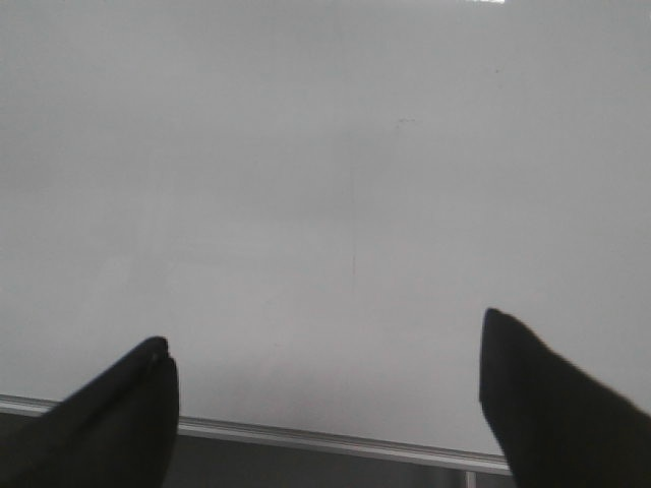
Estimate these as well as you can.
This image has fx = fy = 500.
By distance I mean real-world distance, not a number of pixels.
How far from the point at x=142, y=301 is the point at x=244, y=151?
I get 5in.
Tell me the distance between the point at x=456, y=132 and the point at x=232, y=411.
Close to 10in.
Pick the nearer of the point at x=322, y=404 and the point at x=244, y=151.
Looks like the point at x=244, y=151.
